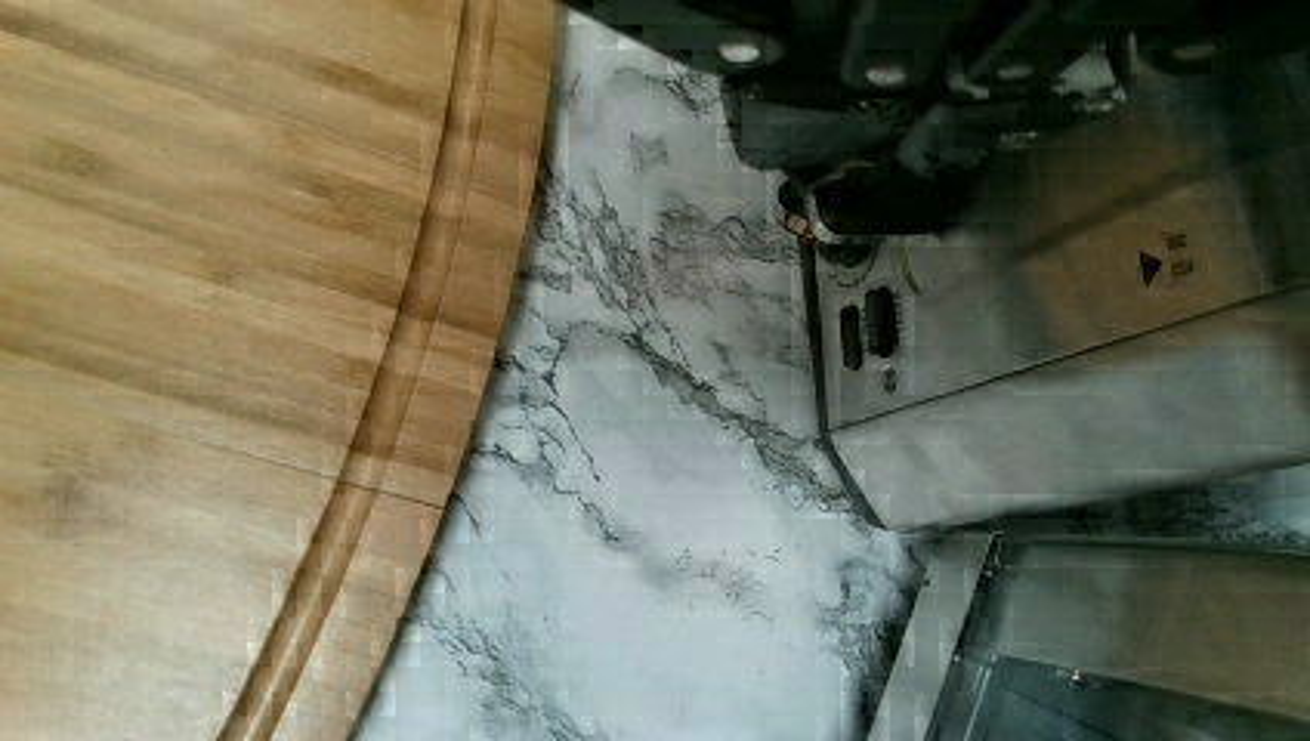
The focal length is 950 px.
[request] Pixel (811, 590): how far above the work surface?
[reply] 0.0 cm
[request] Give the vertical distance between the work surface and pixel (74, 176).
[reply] 1.8 cm
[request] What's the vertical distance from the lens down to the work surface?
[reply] 25.7 cm
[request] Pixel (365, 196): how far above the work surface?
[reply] 1.8 cm
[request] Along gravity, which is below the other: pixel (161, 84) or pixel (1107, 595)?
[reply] pixel (161, 84)
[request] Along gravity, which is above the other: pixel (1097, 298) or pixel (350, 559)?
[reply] pixel (1097, 298)
